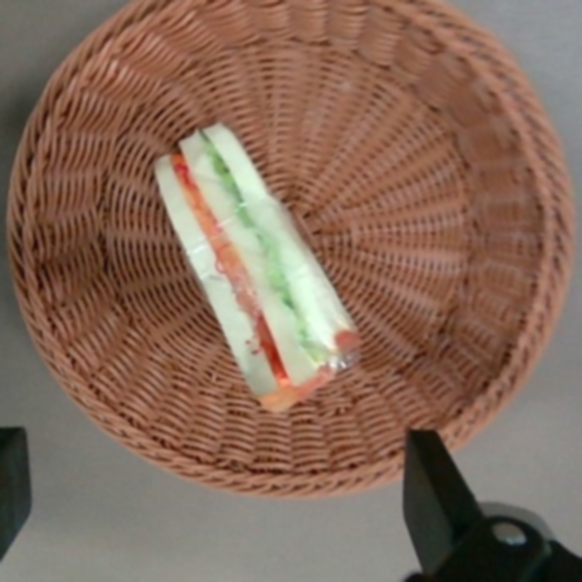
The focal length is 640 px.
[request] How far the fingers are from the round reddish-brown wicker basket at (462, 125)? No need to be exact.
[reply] Around 0.24 metres to the round reddish-brown wicker basket at (462, 125).
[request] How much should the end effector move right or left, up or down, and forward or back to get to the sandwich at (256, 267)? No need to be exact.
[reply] That's 0.01 metres to the right, 0.02 metres up and 0.13 metres forward.
